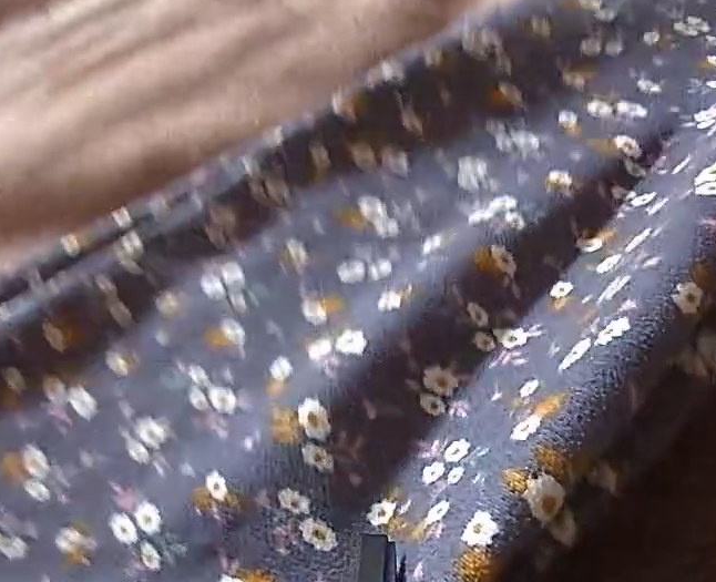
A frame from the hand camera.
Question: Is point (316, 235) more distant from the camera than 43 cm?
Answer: No.

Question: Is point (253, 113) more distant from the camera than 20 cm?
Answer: Yes.

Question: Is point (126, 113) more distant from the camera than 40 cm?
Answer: No.

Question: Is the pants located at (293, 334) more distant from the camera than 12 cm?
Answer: Yes.

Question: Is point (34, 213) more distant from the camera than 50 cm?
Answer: No.

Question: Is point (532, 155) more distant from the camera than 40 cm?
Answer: No.

